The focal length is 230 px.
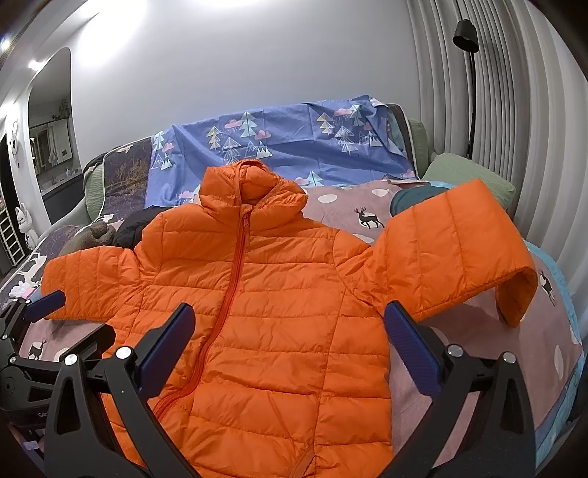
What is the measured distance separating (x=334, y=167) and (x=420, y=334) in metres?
1.113

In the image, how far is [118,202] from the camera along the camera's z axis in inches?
43.70

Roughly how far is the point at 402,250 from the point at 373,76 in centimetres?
144.6

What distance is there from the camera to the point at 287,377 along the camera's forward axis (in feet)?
0.658

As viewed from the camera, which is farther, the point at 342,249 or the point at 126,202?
the point at 126,202

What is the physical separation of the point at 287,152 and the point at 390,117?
24.86 inches

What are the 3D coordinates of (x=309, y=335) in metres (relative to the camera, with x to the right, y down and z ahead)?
(0.022, 0.114, 0.246)

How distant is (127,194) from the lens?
1.124m

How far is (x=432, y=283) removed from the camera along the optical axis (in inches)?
7.88

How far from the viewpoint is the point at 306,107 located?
3.553ft

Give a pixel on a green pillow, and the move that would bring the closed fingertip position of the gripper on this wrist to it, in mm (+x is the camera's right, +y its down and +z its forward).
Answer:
(467,176), offset (789, -309, 615)

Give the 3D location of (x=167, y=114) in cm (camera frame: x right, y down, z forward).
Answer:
(-80.2, -80.3, 114.8)

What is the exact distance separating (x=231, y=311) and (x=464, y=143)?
1379 millimetres

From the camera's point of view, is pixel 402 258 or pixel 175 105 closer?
pixel 402 258

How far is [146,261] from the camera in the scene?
1.227 ft

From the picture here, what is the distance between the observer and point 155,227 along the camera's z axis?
14.71 inches

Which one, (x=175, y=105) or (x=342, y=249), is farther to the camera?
(x=175, y=105)

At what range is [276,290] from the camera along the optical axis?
33.2 centimetres

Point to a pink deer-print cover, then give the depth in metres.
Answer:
(367, 217), 0.665 metres
